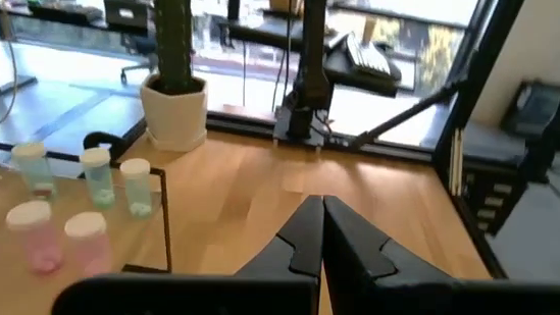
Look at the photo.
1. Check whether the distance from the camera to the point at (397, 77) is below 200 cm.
Yes
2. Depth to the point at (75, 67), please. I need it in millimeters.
3171 mm
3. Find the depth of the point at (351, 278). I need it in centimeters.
6.9 cm
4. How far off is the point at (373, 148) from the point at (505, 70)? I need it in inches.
122.8 in
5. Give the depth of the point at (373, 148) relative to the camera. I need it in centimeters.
83.6 cm
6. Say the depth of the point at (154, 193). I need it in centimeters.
38.5 cm
